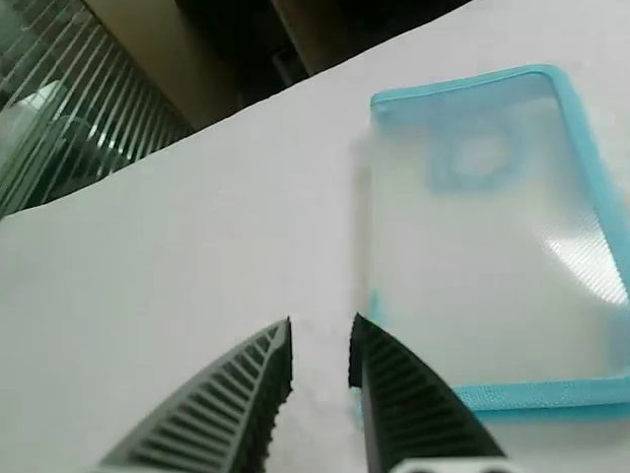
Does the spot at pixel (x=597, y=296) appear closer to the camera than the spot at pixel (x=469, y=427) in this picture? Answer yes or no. no
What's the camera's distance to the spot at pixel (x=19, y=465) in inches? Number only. 12.2
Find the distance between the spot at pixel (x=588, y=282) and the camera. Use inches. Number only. 8.8
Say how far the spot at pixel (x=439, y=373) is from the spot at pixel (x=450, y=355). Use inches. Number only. 0.4
